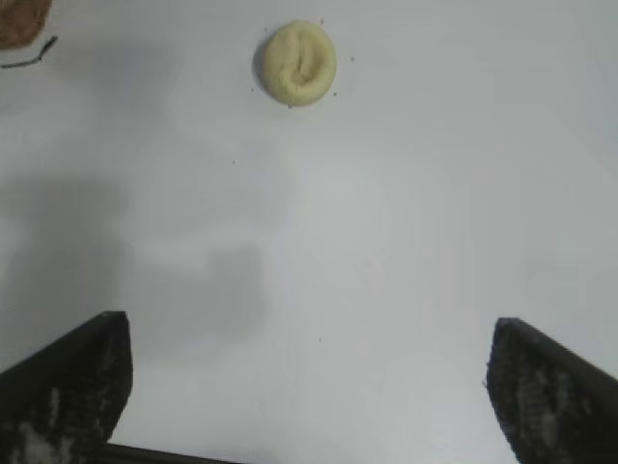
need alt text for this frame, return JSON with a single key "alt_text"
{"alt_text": "Wrist camera view of a small round yellowish object with a crease in it, surrounded by tiny dark specks on a pale surface, with dark gripper fingers at the lower corners"}
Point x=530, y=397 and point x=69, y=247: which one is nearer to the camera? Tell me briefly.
Point x=530, y=397 is closer.
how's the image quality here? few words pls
Soft, slightly blurry, muted colours
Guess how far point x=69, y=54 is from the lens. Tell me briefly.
Looks like 40.2 centimetres.
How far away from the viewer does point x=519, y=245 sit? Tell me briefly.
Approximately 36.4 centimetres.
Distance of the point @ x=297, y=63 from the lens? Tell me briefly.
About 37.9 centimetres.
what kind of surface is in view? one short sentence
It's a plain, pale whitish-grey surface with some soft shadows on it.
